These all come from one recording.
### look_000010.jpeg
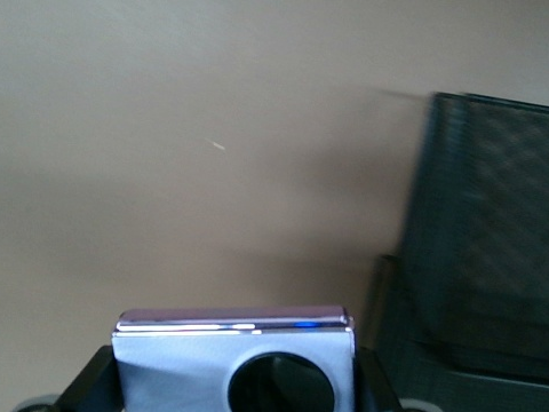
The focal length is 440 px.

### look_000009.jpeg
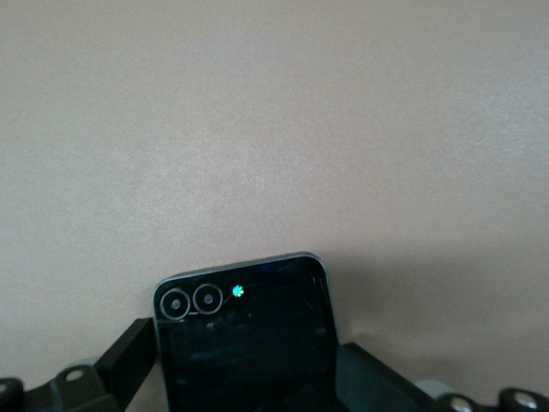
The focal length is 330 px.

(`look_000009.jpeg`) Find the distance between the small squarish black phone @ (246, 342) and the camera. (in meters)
I'd estimate 0.137 meters.
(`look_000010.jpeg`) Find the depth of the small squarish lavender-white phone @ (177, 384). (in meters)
Close to 0.140 meters.
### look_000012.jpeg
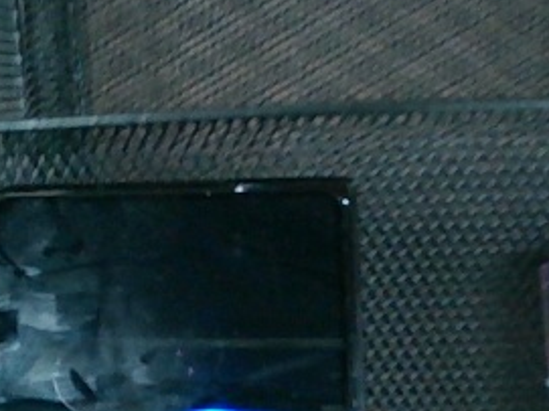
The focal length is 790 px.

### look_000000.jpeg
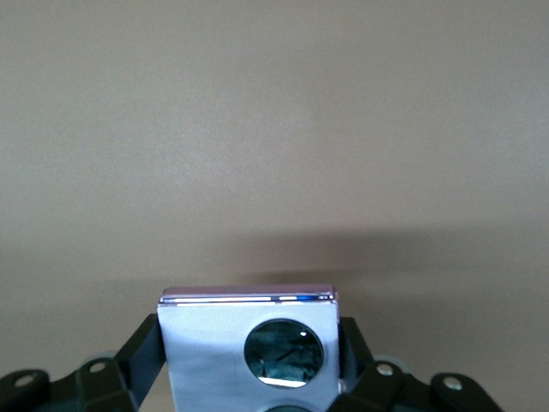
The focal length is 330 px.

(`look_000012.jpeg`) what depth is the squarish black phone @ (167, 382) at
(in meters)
Approximately 0.138 meters.
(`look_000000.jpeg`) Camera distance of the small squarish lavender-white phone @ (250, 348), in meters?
About 0.139 meters from the camera.
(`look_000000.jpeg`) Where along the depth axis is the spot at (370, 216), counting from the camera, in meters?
Its depth is about 0.239 meters.
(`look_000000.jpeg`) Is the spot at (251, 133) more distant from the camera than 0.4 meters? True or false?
False.
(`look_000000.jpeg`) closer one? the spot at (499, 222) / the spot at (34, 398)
Going with the spot at (34, 398).
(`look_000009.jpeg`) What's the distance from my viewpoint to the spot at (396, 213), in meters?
Depth: 0.151 meters.
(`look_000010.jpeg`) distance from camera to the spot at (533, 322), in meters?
Approximately 0.375 meters.
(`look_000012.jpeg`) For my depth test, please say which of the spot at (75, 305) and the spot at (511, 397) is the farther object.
The spot at (511, 397) is the farther one.
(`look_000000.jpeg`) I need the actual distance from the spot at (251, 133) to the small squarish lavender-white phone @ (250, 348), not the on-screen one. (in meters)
It's about 0.149 meters.
